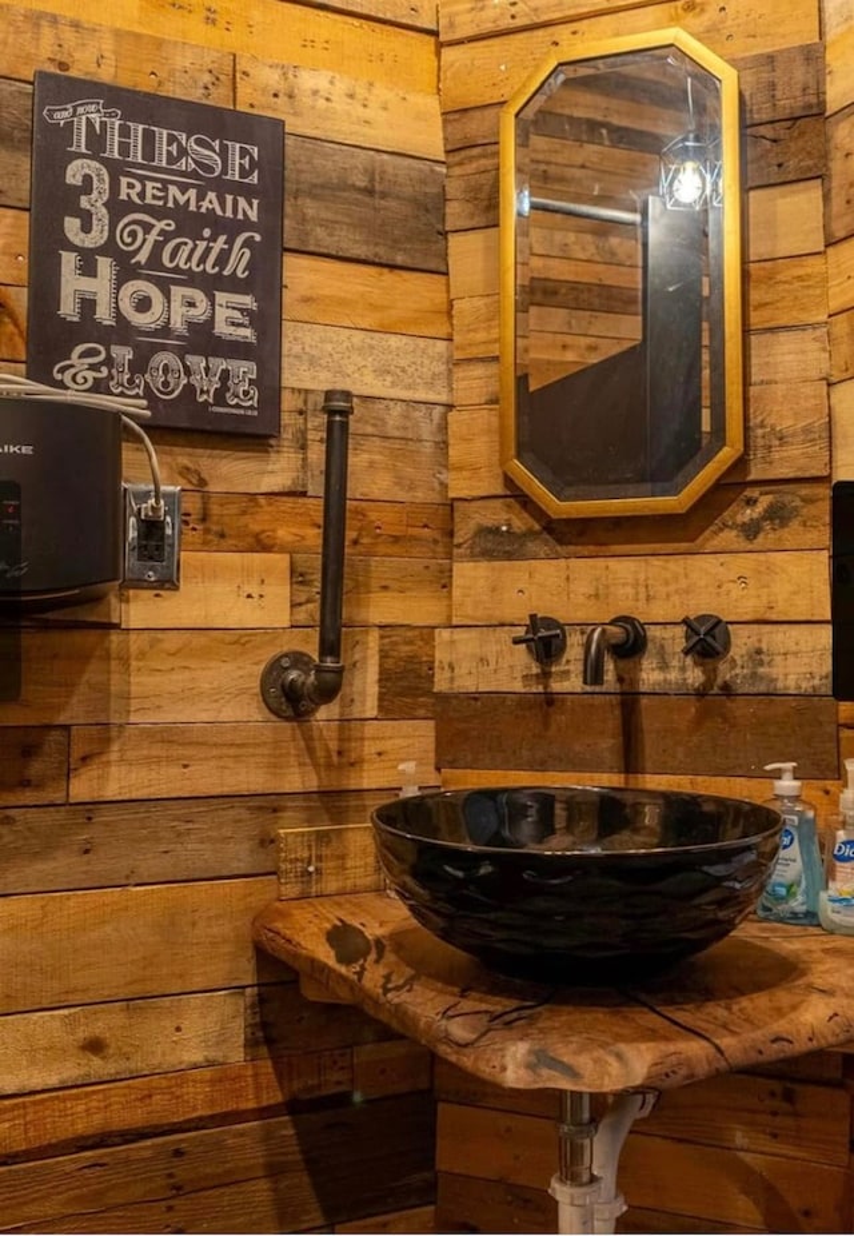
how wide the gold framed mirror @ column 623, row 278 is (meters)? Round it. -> It measures about 0.3 metres.
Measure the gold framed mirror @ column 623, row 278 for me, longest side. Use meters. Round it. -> Looks like 0.6 metres.
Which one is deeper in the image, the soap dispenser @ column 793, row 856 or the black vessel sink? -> The soap dispenser is further.
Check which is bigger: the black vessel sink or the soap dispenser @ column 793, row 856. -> my pick is the black vessel sink
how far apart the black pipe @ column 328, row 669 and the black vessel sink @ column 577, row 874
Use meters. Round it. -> Close to 0.6 metres.
